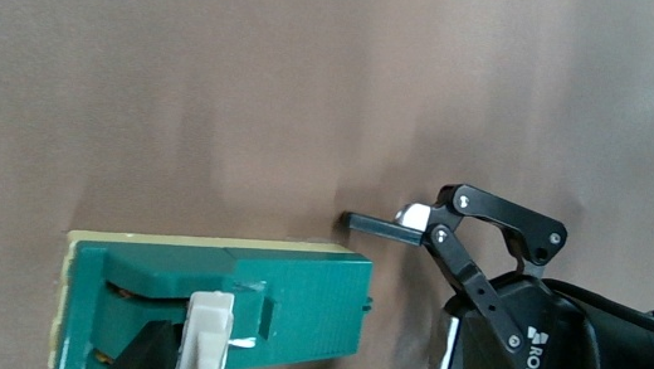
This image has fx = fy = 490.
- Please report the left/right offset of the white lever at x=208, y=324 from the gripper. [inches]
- The left-right offset of the white lever at x=208, y=324 with respect to the end effector is 1.1 inches to the left.
